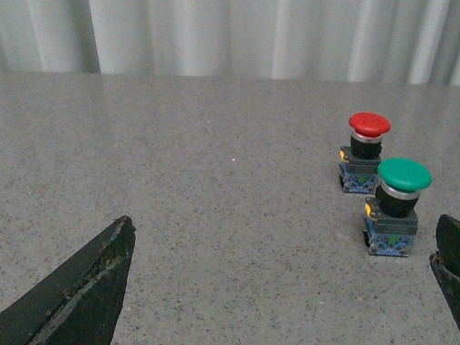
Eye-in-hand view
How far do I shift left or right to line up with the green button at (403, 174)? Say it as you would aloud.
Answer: right: ten centimetres
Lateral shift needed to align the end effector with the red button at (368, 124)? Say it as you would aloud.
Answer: right: eleven centimetres
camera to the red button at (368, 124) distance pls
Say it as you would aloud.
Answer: thirty-four centimetres
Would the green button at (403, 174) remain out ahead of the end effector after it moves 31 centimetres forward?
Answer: no
